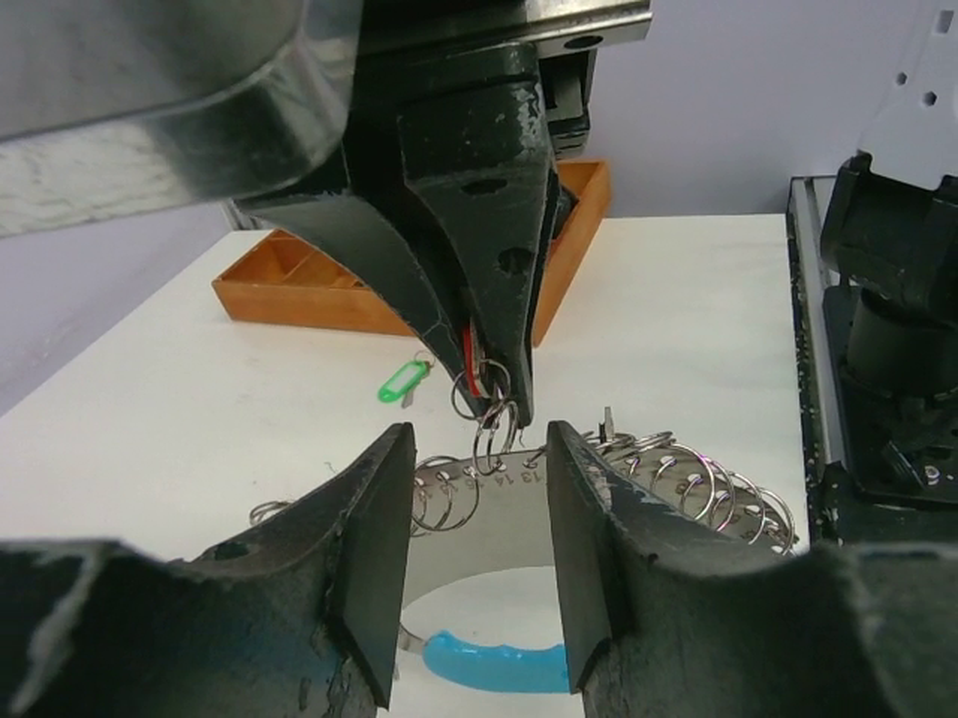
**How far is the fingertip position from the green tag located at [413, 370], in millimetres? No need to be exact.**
342 millimetres.

